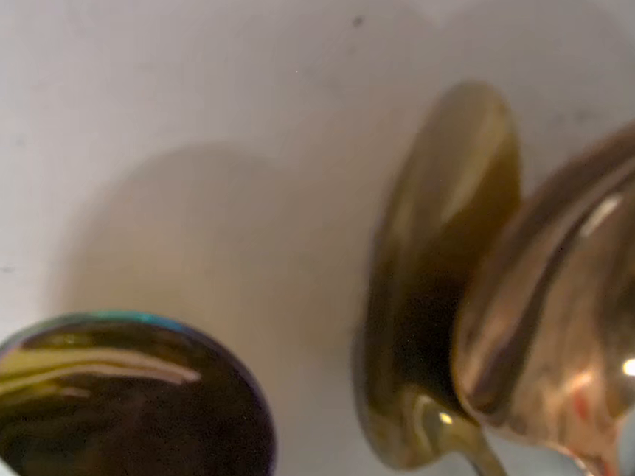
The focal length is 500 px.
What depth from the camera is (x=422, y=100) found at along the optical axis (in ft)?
0.227

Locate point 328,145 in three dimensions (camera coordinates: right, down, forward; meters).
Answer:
(0.001, -0.011, 0.068)

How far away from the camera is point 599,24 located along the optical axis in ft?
0.235

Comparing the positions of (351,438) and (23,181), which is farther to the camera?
(351,438)

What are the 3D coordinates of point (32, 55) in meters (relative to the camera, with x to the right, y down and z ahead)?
(-0.035, -0.021, 0.056)

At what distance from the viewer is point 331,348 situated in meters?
0.076

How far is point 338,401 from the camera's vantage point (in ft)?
0.259

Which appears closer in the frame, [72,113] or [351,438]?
[72,113]

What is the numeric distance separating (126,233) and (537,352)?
5.5cm

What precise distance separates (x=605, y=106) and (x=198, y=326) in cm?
5.9

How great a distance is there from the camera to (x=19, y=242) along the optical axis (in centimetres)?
6.1

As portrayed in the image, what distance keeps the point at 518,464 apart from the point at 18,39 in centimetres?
9.5

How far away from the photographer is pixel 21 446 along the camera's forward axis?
2.46 inches

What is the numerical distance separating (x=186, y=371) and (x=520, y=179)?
5.1 centimetres

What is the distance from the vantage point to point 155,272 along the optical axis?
67 mm

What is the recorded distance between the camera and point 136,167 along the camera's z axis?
63 mm
